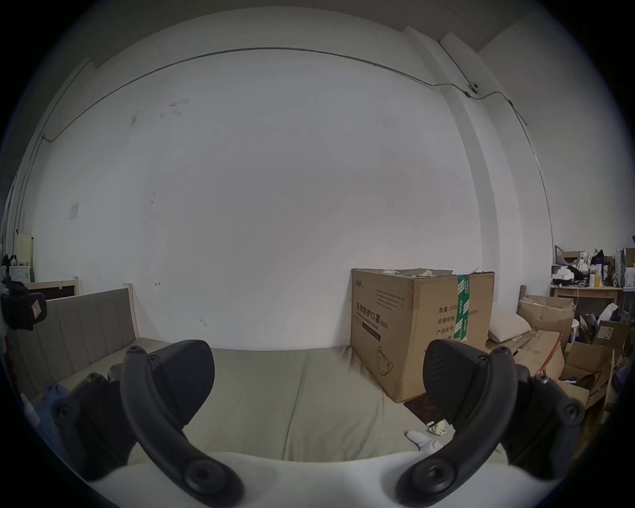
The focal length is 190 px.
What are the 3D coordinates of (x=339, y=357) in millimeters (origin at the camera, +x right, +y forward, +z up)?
(125, 950, -579)

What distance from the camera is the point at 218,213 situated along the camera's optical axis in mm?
1005

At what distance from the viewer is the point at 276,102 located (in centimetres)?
107.8

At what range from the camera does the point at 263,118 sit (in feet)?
3.487

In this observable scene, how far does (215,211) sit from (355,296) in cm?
97.7

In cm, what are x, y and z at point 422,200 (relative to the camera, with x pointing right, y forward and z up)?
(78.7, 123.5, 40.6)

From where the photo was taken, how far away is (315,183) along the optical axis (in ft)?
3.640

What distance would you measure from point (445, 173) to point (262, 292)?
173.4 cm

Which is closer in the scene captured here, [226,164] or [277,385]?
[277,385]

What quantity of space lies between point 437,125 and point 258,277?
6.843ft

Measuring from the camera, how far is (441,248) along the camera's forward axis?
125.6 cm

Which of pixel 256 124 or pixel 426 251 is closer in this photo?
pixel 256 124

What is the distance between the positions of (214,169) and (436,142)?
1828 millimetres

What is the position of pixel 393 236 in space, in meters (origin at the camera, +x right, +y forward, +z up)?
(0.507, 1.185, 0.121)

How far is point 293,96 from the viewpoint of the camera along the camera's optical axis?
1098 millimetres

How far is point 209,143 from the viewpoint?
3.271 feet

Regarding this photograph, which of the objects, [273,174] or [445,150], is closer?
[273,174]

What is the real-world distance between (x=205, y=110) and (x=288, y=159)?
0.838 metres

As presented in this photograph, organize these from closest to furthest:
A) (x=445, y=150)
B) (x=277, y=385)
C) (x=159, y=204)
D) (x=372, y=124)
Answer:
(x=277, y=385), (x=159, y=204), (x=372, y=124), (x=445, y=150)

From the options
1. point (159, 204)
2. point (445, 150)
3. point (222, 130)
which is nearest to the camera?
point (159, 204)

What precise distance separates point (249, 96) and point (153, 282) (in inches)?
59.06

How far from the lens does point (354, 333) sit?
41.72 inches

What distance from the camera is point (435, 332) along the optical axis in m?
0.549
